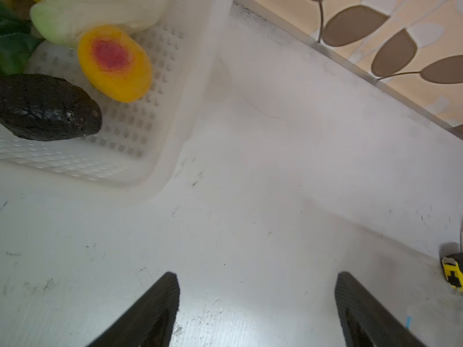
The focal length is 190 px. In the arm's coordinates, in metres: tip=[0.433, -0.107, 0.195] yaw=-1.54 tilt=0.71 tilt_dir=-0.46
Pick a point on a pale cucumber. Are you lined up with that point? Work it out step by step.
Pale cucumber: pixel (70, 18)
Spot straight below the gripper: (204, 235)
Offset right in the picture ≈ -0.137 m
Offset up in the picture ≈ 0.198 m
Picture right, in the arm's axes = (cos(yaw), sin(yaw)) = (cos(-1.54), sin(-1.54)) = (0.031, -1.000)
Picture up, in the arm's axes = (-sin(yaw), cos(yaw)) = (1.000, 0.031)
Move = offset right * picture right + offset up * picture up = -0.137 * (0.031, -1.000) + 0.198 * (1.000, 0.031) = (0.194, 0.143) m
Target = tip + move = (0.433, -0.107) + (0.194, 0.143) = (0.627, 0.036) m
Length of the move = sqrt(0.194^2 + 0.143^2) = 0.241 m
Lined up (within 0.02 m)? 0.241 >= 0.02, so no
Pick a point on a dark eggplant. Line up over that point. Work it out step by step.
Dark eggplant: pixel (43, 110)
Spot straight below the gripper: (204, 235)
Offset right in the picture ≈ -0.146 m
Offset up in the picture ≈ 0.111 m
Picture right, in the arm's axes = (cos(yaw), sin(yaw)) = (cos(-1.54), sin(-1.54)) = (0.031, -1.000)
Picture up, in the arm's axes = (-sin(yaw), cos(yaw)) = (1.000, 0.031)
Move = offset right * picture right + offset up * picture up = -0.146 * (0.031, -1.000) + 0.111 * (1.000, 0.031) = (0.106, 0.149) m
Target = tip + move = (0.433, -0.107) + (0.106, 0.149) = (0.539, 0.042) m
Length of the move = sqrt(0.106^2 + 0.149^2) = 0.183 m
Lined up already (within 0.02 m)? 0.183 >= 0.02, so no
